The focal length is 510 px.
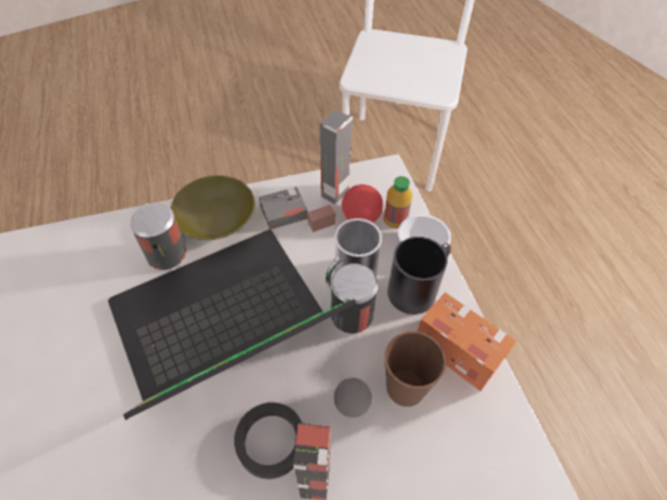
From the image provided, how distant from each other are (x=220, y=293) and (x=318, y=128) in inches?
65.55

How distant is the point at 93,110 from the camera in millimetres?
2488

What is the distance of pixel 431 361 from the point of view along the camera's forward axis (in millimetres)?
774

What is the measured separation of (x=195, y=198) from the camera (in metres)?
1.03

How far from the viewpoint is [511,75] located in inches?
105.61

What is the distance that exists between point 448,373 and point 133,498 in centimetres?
50.1

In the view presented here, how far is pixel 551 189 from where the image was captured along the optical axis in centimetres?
220.9

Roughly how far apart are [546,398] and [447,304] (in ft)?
3.50

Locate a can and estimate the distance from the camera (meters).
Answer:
[351, 288], 0.797 meters

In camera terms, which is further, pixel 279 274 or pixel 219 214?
pixel 219 214

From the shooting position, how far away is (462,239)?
80.54 inches

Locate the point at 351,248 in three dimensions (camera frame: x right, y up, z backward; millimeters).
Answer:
(32, 4, -940)

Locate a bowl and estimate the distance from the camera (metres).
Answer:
(213, 206), 1.030 metres

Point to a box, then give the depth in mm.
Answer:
[283,208], 997 mm

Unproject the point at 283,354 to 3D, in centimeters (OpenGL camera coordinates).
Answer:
(-8.3, -17.2, -85.0)

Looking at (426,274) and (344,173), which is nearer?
(426,274)

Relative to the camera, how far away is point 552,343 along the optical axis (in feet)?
5.86

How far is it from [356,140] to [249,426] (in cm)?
179.8

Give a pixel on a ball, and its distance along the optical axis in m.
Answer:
[352, 398], 0.752 m

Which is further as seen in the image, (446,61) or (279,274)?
(446,61)

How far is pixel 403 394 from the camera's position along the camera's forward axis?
2.437 ft
